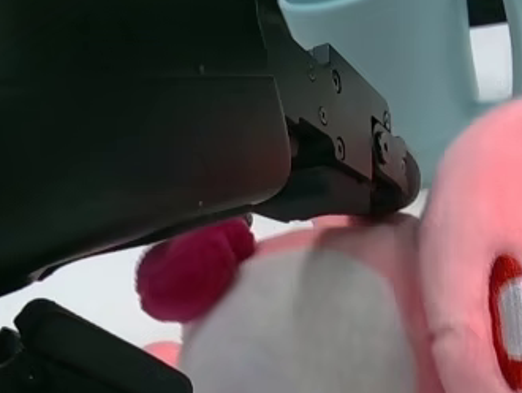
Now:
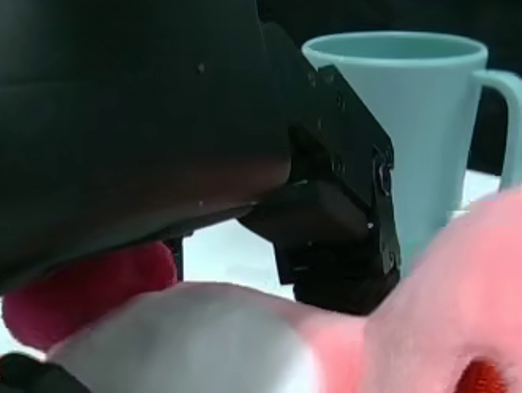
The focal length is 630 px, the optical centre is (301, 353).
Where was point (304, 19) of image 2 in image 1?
out of view
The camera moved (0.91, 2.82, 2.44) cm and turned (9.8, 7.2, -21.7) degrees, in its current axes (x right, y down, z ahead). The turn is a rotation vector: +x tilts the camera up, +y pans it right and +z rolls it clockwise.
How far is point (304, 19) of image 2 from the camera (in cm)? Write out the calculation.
Match in image 1: out of view, so can't triangulate
Depth ≈ 70.1 cm
